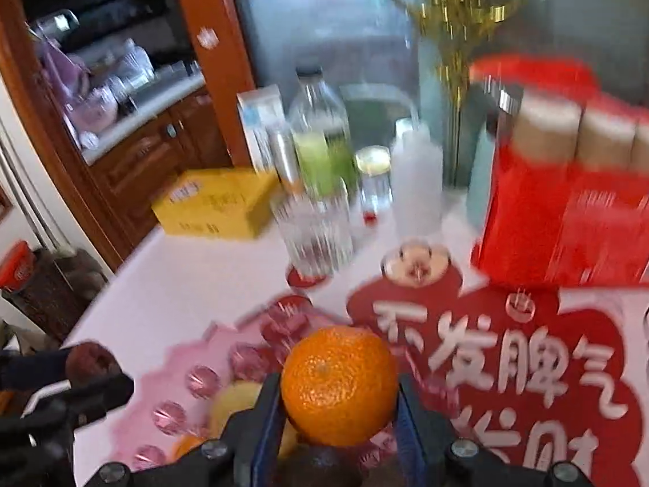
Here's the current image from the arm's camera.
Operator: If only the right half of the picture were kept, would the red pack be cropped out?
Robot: no
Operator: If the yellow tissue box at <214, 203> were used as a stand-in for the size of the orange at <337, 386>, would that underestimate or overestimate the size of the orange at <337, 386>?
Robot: overestimate
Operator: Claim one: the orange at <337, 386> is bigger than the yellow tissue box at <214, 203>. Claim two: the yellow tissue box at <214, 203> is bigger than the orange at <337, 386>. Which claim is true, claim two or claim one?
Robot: claim two
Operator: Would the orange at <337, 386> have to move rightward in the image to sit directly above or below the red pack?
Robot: yes
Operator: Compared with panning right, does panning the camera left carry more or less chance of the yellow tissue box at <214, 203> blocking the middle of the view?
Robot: more
